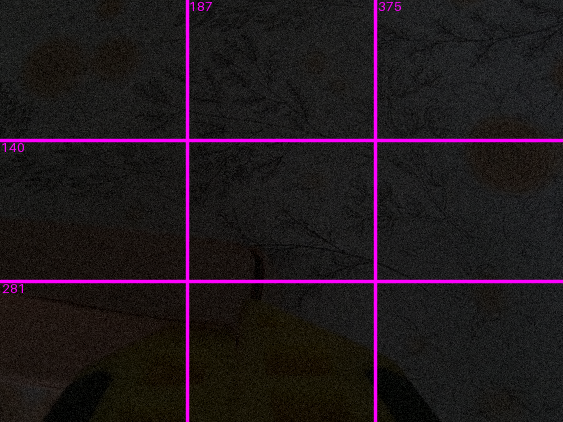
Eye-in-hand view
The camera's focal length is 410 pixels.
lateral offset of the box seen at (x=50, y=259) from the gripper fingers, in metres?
left 0.045 meters

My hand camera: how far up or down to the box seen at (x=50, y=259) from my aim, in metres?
up 0.010 meters

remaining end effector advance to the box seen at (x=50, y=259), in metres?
0.011 meters

